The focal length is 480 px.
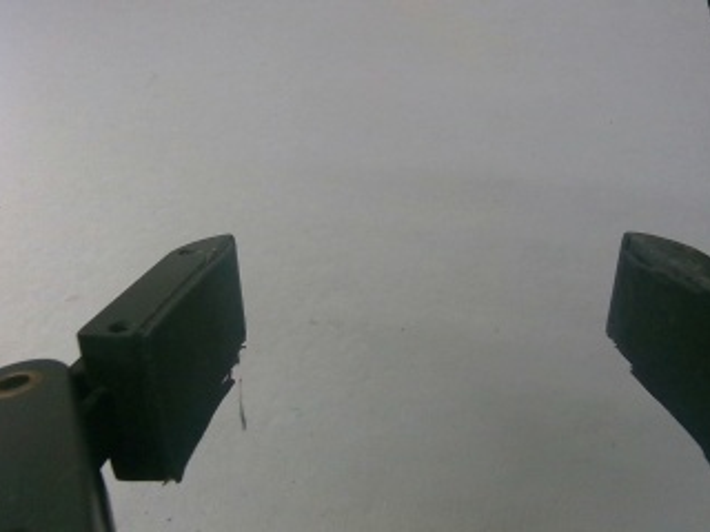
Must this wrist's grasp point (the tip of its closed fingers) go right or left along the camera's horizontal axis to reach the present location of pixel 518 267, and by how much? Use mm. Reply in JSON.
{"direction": "right", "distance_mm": 35}

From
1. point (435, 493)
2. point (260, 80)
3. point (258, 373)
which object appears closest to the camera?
point (435, 493)

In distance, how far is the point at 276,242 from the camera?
6.59 inches

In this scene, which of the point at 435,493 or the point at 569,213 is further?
the point at 569,213

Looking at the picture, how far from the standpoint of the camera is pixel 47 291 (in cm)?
16.8

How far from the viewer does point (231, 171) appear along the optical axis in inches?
7.33

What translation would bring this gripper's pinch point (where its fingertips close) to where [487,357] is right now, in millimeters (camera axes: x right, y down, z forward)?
(21, 20, 27)

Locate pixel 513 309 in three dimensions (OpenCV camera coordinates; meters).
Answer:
(0.049, 0.013, 0.145)

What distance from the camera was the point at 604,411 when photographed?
126 mm

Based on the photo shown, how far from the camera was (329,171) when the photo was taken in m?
0.18

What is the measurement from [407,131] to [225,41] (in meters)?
0.10

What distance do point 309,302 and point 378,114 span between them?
0.281 ft

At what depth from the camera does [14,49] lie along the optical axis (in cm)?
24.2

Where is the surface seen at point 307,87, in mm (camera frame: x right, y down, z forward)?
(-20, -76, 206)

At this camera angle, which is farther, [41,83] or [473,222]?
[41,83]

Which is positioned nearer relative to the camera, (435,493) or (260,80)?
(435,493)

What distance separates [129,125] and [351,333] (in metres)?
0.14

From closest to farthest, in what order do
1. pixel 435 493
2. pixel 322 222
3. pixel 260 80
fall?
pixel 435 493
pixel 322 222
pixel 260 80

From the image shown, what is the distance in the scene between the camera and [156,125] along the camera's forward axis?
8.04 inches

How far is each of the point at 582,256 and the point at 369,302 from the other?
70 millimetres

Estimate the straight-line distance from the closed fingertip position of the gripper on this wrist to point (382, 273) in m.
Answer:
0.05

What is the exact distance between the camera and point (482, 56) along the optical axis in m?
0.20

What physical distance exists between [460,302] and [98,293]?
118 mm

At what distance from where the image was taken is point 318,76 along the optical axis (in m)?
0.21

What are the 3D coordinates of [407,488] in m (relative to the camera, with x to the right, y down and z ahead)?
(0.014, 0.058, 0.123)

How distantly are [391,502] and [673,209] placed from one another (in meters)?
0.13

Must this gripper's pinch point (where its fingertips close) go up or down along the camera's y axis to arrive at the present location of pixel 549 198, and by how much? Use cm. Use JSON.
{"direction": "up", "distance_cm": 3.0}
